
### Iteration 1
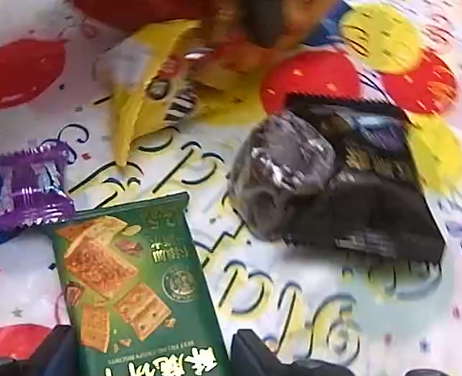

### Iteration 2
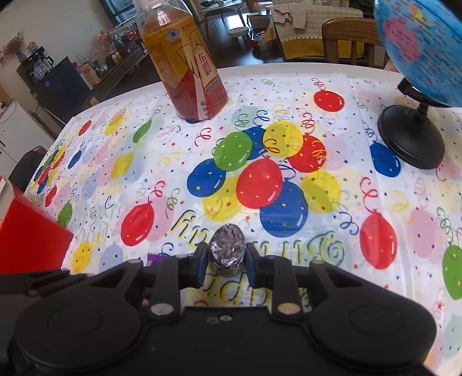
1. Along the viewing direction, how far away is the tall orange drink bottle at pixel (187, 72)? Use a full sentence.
The tall orange drink bottle at pixel (187, 72) sits 8.4in from the camera.
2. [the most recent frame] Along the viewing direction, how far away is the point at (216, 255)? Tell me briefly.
The camera is separated from the point at (216, 255) by 5.2in.
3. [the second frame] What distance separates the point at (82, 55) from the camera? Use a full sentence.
The z-distance from the camera to the point at (82, 55) is 73.0in.
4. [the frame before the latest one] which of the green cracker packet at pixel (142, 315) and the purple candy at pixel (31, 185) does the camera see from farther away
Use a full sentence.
Of the green cracker packet at pixel (142, 315) and the purple candy at pixel (31, 185), the more distant from the viewpoint is the purple candy.
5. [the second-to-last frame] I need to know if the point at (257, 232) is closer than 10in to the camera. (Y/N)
Y
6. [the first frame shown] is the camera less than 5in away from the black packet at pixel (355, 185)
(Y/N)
N
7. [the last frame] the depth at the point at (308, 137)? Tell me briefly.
The depth of the point at (308, 137) is 8.5in.
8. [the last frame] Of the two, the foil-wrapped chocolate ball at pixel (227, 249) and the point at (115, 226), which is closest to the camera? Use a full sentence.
Of the foil-wrapped chocolate ball at pixel (227, 249) and the point at (115, 226), the lower depth value goes to the foil-wrapped chocolate ball at pixel (227, 249).
